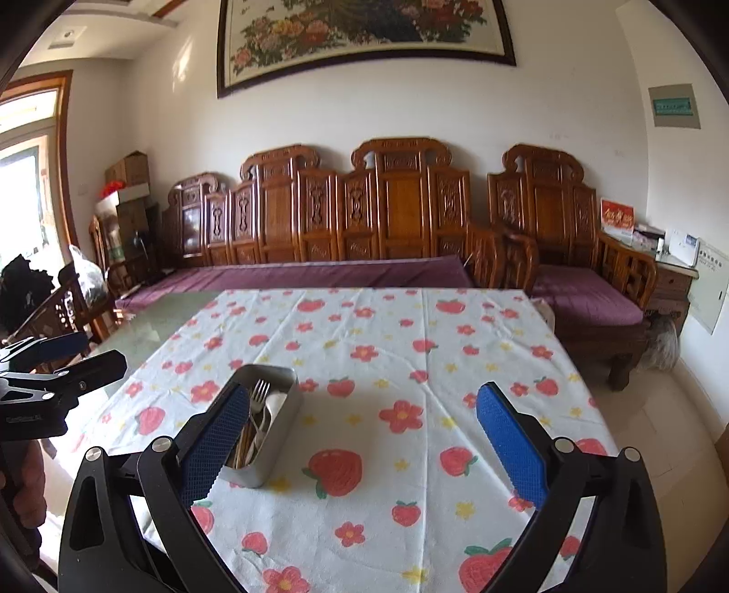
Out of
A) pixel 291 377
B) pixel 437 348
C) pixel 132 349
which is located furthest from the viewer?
pixel 132 349

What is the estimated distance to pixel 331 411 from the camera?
1.438 ft

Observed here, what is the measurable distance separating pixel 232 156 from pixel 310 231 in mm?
774

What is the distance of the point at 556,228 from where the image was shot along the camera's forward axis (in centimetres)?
121.2

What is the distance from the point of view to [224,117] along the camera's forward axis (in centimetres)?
134.2

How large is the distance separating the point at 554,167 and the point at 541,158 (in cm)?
8.9

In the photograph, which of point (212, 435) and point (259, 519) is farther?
point (259, 519)

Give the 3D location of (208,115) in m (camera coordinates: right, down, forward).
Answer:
(-1.039, -1.292, 1.344)

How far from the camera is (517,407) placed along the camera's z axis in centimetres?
39.9

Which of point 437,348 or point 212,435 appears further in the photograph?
point 437,348

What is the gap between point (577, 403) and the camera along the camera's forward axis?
0.372 m

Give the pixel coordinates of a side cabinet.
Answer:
(670, 278)

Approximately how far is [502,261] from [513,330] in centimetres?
31.4

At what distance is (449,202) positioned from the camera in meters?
1.317

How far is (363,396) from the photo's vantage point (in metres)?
0.466

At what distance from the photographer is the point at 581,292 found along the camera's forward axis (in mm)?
915

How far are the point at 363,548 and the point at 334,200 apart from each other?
4.847 feet

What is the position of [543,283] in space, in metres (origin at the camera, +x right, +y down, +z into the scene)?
(0.761, -0.103, 1.006)

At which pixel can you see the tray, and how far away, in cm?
[283, 429], 38.0 cm
